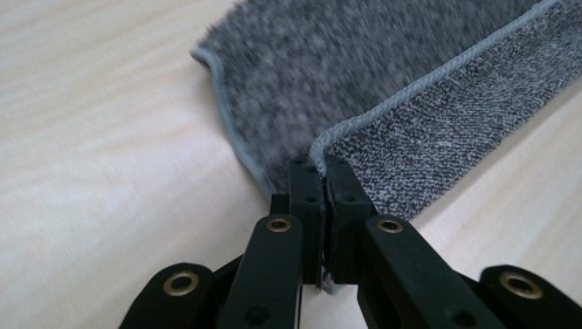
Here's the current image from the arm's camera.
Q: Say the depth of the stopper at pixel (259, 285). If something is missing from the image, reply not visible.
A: not visible
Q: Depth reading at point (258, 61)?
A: Roughly 151 mm.
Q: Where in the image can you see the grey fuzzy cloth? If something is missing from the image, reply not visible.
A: (424, 129)
